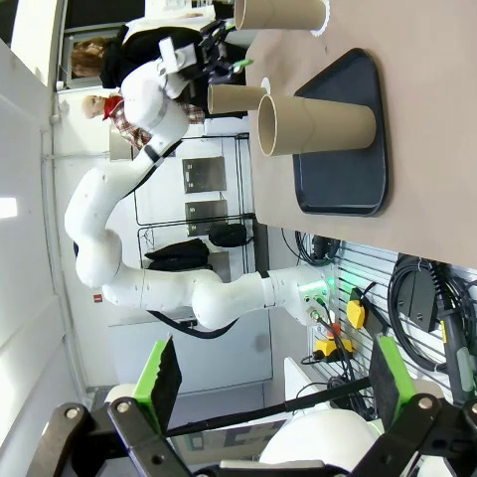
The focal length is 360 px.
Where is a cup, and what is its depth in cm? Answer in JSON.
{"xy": [295, 124], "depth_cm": 44.2}
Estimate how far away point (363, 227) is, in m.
0.563
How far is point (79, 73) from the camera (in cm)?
180.3
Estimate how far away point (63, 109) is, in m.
3.850
